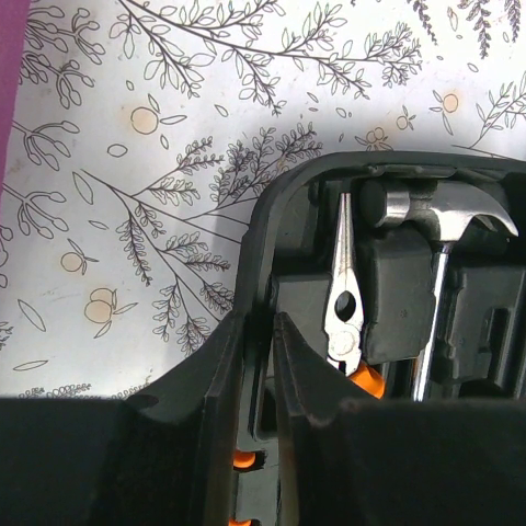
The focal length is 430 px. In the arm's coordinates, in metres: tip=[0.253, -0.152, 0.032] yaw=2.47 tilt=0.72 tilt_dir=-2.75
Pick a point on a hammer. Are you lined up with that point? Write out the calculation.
Hammer: pixel (443, 207)
Where the gripper would land if lowered straight down: (256, 321)
Gap right in the picture ≈ 0.080 m
Gap up in the picture ≈ 0.036 m
Picture right, in the arm's axes = (cos(yaw), sin(yaw)) = (cos(2.47), sin(2.47)) = (-0.783, 0.622)
Picture up, in the arm's axes = (-sin(yaw), cos(yaw)) = (-0.622, -0.783)
Move = gap right * picture right + gap up * picture up = 0.080 * (-0.783, 0.622) + 0.036 * (-0.622, -0.783) = (-0.085, 0.022) m
Goal = tip + move = (0.253, -0.152) + (-0.085, 0.022) = (0.168, -0.130) m
Length of the move = sqrt((-0.085)^2 + 0.022^2) = 0.088 m
Lined up (within 0.02 m)? 0.088 >= 0.02, so no
